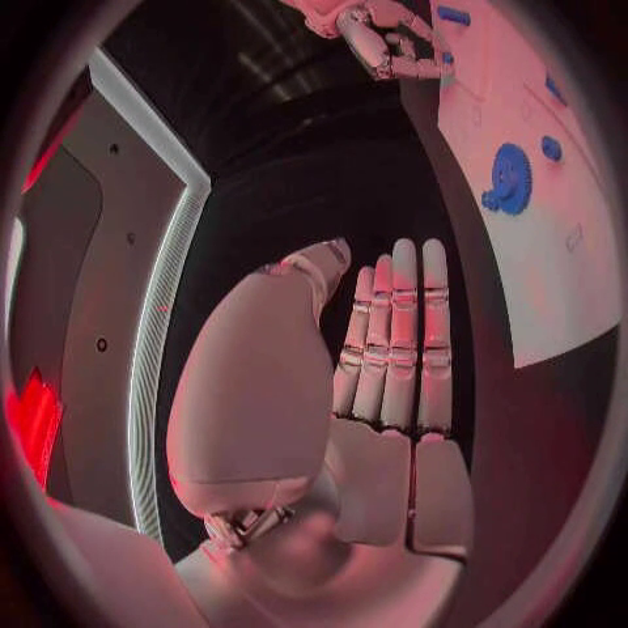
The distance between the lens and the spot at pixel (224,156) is one thousand sixty-three millimetres.
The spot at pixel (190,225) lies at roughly one thousand one hundred twenty-eight millimetres from the camera.
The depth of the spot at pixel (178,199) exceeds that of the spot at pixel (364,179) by three hundred forty-eight millimetres.
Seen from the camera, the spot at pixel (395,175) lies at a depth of six hundred forty millimetres.
